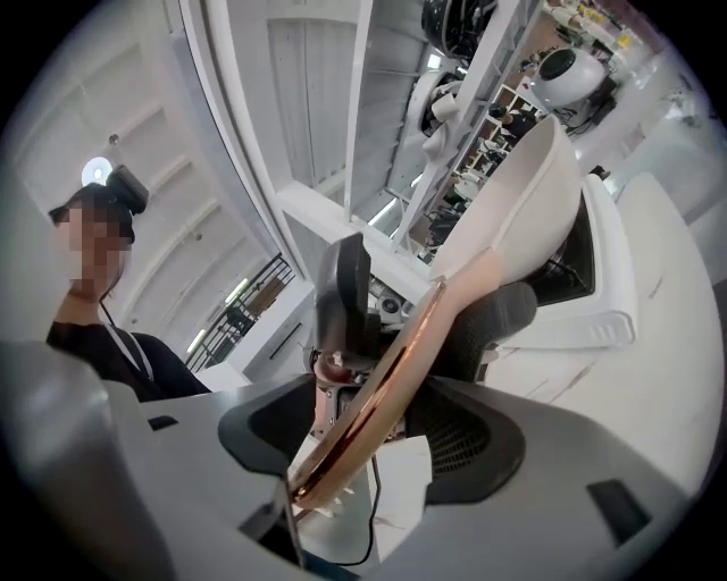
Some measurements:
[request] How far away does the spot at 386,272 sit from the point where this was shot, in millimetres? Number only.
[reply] 1250
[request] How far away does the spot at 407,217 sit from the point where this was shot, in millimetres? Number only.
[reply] 848
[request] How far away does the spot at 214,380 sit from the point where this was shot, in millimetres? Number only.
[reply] 1470
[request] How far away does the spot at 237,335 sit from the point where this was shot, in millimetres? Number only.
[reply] 3388
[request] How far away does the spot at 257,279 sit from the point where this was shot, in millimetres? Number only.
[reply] 3691
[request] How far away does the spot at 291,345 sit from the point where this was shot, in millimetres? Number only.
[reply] 3881
